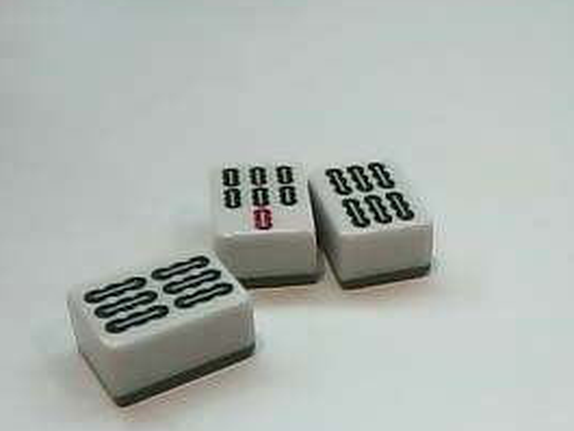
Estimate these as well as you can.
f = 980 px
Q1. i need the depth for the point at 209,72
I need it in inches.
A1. About 18.2 in.

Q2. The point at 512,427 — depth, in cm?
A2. About 27.0 cm.

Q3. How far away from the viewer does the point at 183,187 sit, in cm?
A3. About 38.3 cm.

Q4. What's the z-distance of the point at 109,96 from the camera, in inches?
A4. About 17.4 in.

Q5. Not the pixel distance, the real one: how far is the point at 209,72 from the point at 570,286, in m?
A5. About 0.209 m.

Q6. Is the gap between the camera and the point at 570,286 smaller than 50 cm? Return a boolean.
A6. True

